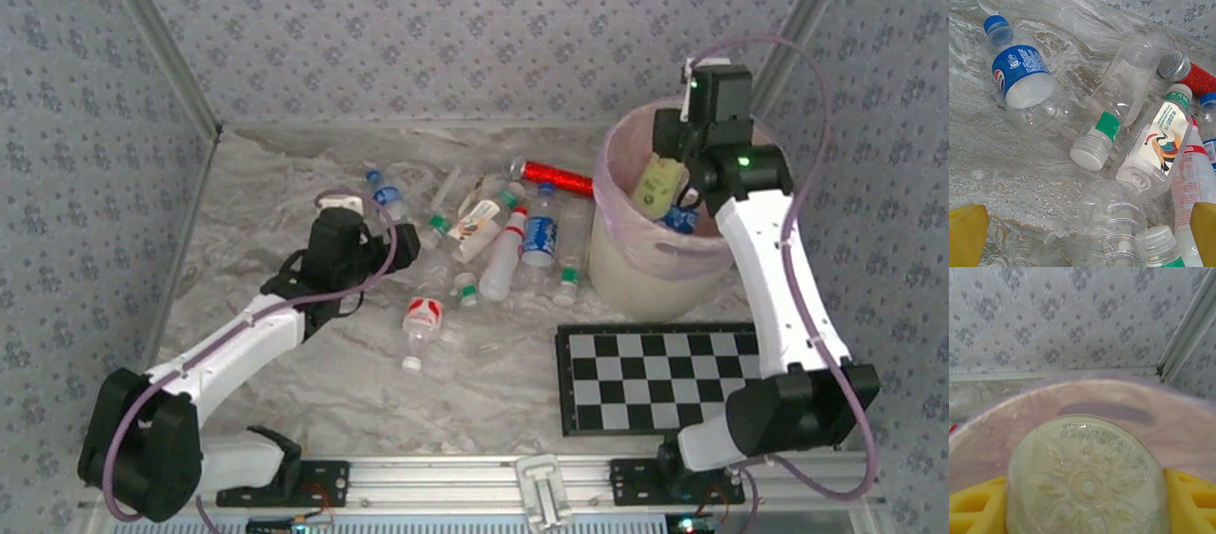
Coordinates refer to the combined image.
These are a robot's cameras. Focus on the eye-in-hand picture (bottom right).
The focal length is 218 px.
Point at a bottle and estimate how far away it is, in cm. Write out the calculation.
Pixel: (1086, 478)
Edge pixels: (1008, 474), (1162, 474)
Size in pixels = 1162 - 1008 = 154 px
Real size ≈ 5.7 cm
Depth = focal length · real size / size in pixels = 218 · 5.7 / 154 = 8.1 cm
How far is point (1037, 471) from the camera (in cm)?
8.0
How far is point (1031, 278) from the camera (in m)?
0.37
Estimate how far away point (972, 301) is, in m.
0.39
